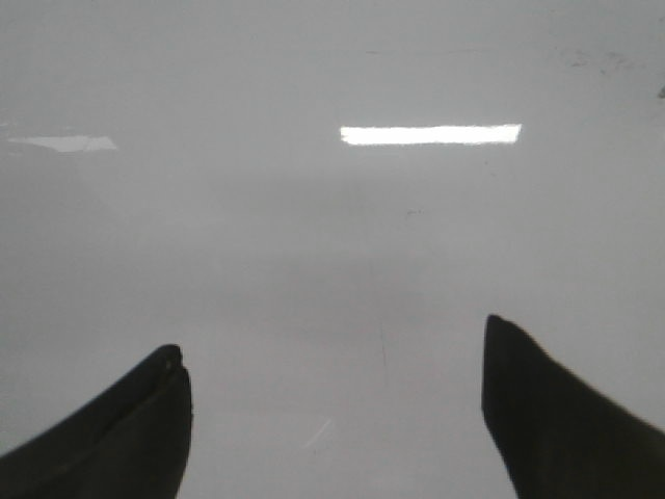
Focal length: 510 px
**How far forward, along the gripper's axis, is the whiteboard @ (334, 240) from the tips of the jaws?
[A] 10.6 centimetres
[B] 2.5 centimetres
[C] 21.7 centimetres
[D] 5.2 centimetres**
[C] 21.7 centimetres

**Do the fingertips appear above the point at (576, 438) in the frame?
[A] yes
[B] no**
[A] yes

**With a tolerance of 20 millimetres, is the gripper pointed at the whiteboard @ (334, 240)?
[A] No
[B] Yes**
[A] No

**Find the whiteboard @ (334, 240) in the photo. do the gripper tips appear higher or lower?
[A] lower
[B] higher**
[A] lower

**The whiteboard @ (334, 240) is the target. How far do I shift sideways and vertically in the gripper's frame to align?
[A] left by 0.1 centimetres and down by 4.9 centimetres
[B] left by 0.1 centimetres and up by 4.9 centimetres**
[A] left by 0.1 centimetres and down by 4.9 centimetres

